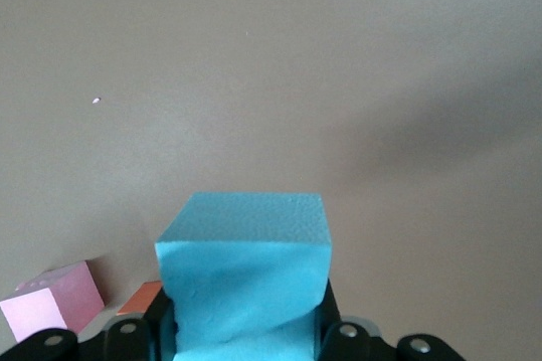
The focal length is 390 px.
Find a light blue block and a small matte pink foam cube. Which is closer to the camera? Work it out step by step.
Light blue block: at (243, 256), depth ~ 12.7 cm
Small matte pink foam cube: at (62, 299), depth ~ 38.5 cm
Compare the depths: 12.7 < 38.5
Answer: light blue block
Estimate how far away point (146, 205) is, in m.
0.407
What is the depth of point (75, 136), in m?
0.403
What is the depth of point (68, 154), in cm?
40.8
